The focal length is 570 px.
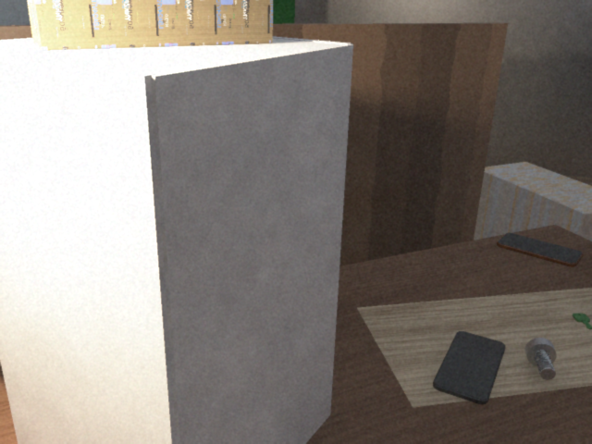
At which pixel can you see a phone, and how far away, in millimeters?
[470,367], 775 millimeters

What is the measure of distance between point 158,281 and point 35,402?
259mm

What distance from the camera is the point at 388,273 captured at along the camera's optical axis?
40.91 inches

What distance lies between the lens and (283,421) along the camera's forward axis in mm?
589

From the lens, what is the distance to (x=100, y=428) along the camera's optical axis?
492mm

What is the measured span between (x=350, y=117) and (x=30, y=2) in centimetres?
87.0

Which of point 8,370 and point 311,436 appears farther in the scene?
point 311,436

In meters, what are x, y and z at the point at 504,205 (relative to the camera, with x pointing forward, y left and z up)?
(2.471, -0.897, 0.070)

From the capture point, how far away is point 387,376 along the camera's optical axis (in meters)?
0.768

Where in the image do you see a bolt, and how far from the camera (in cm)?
[542, 356], 77.0 cm

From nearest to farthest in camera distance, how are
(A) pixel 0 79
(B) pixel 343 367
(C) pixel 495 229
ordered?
1. (A) pixel 0 79
2. (B) pixel 343 367
3. (C) pixel 495 229

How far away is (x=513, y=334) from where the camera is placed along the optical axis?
867 mm

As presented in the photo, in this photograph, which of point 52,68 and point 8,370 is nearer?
point 52,68

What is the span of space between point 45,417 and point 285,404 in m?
0.229

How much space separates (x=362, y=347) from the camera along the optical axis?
2.712 ft

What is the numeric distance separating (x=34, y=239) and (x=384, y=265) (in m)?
0.719

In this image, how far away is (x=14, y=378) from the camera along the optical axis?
554 millimetres

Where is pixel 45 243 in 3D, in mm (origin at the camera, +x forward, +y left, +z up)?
(446, 194, -17)

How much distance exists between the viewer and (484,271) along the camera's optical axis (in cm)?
105.5
